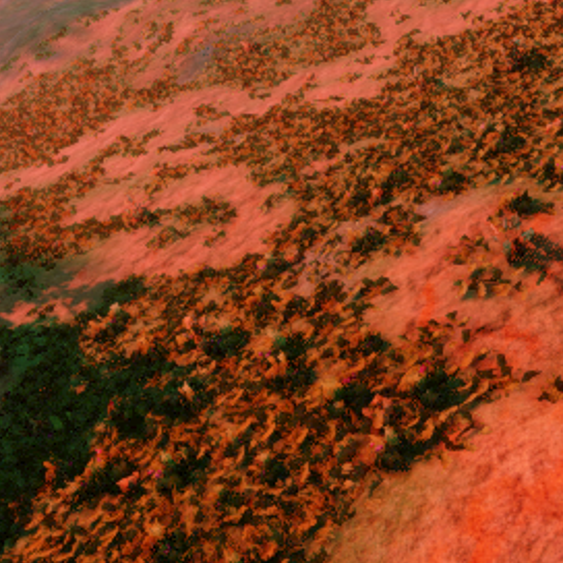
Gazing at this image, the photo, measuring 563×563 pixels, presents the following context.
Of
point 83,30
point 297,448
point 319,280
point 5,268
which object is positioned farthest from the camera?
point 83,30

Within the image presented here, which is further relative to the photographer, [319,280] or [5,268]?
[5,268]

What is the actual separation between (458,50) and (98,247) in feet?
42.4

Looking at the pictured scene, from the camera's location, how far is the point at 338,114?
2033 cm

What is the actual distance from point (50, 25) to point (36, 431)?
3185cm

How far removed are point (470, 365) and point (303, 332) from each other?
315 cm

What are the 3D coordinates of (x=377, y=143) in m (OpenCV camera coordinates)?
(2.44, -3.46, 16.65)

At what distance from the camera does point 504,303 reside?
366 inches

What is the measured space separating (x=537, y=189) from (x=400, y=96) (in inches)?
367

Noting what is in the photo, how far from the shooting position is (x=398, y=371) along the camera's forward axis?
8835 millimetres

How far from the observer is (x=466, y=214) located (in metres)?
11.5

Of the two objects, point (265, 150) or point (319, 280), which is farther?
point (265, 150)

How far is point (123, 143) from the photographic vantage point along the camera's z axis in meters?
24.7

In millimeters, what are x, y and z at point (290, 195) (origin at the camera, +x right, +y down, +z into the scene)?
(248, -2142, 16551)

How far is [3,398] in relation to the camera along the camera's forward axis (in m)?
13.0

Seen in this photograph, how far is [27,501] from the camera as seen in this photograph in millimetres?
10227

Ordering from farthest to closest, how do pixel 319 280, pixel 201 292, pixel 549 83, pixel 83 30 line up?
pixel 83 30, pixel 549 83, pixel 201 292, pixel 319 280

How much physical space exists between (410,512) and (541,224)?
5.62 m

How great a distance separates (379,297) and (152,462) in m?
4.29

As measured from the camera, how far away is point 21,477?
429 inches

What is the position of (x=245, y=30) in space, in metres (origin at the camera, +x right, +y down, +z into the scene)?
(-1.60, -11.32, 29.97)

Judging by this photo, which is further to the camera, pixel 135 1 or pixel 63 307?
pixel 135 1

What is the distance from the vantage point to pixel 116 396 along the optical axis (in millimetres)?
11156
